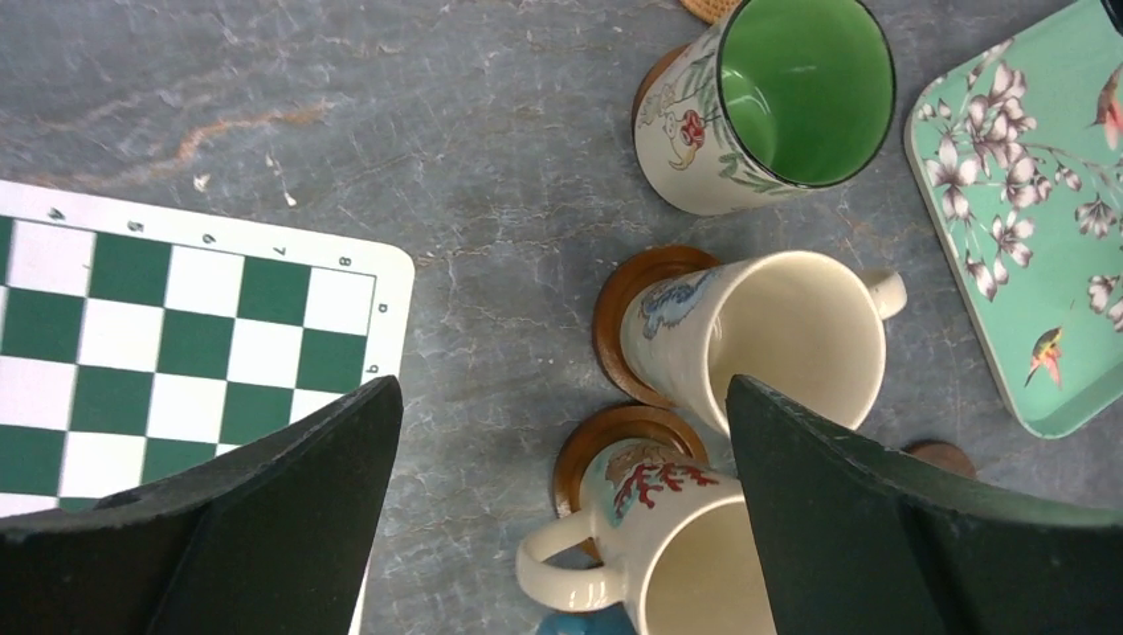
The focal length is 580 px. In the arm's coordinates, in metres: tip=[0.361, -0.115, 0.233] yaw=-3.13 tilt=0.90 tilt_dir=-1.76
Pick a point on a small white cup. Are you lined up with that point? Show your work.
Small white cup: at (774, 318)
Spot straight below the gripper: (483, 346)
Error right in the image: about 0.143 m
Error up in the image: about 0.017 m
Image right, in the arm's axes = (cos(yaw), sin(yaw)) = (cos(-3.13), sin(-3.13)) = (-1.000, -0.012)
Image up, in the arm's axes = (-sin(yaw), cos(yaw)) = (0.012, -1.000)
Move = error right * image right + error up * image up = 0.143 * (-1.000, -0.012) + 0.017 * (0.012, -1.000) = (-0.143, -0.019) m
Goal = tip + move = (0.361, -0.115) + (-0.143, -0.019) = (0.218, -0.134) m
Length of the move = sqrt((-0.143)^2 + (-0.019)^2) = 0.144 m
Lined up (within 0.02 m)? 0.144 >= 0.02, so no
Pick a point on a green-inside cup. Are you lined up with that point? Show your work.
Green-inside cup: at (805, 58)
Spot straight below the gripper: (483, 346)
Error right in the image: about 0.166 m
Error up in the image: about 0.159 m
Image right, in the arm's axes = (cos(yaw), sin(yaw)) = (cos(-3.13), sin(-3.13)) = (-1.000, -0.012)
Image up, in the arm's axes = (-sin(yaw), cos(yaw)) = (0.012, -1.000)
Move = error right * image right + error up * image up = 0.166 * (-1.000, -0.012) + 0.159 * (0.012, -1.000) = (-0.164, -0.161) m
Goal = tip + move = (0.361, -0.115) + (-0.164, -0.161) = (0.197, -0.276) m
Length of the move = sqrt((-0.164)^2 + (-0.161)^2) = 0.230 m
Lined up (within 0.02 m)? 0.230 >= 0.02, so no
